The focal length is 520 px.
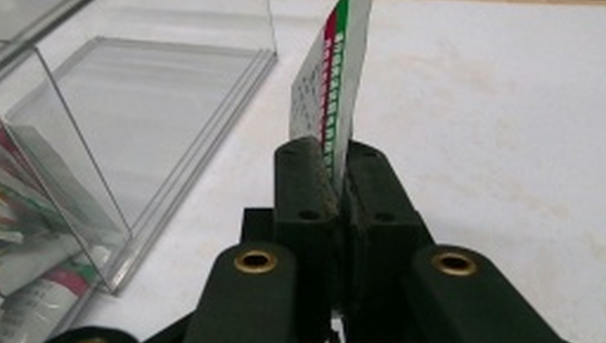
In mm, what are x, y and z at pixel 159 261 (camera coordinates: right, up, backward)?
(-63, -39, -224)

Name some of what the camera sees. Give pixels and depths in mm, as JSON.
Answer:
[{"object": "box wall", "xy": [173, 95], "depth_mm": 228}]

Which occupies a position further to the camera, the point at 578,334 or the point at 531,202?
the point at 531,202

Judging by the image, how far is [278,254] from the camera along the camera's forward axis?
2.89 inches

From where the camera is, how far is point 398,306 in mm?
81

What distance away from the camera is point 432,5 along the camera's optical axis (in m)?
0.364

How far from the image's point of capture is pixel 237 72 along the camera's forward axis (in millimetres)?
281

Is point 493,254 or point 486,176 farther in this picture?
point 486,176

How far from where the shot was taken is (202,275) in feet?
0.710

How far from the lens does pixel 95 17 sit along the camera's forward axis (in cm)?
17.5

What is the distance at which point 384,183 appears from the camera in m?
0.091

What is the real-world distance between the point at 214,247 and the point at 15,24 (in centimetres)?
20.8

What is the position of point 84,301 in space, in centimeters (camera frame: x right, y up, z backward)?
(-8.9, -5.3, -20.5)

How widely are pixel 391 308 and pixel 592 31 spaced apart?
0.308 metres

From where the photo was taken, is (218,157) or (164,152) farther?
(218,157)

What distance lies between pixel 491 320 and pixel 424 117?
0.224 meters

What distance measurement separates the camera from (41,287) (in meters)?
0.192

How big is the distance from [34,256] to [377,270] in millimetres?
145
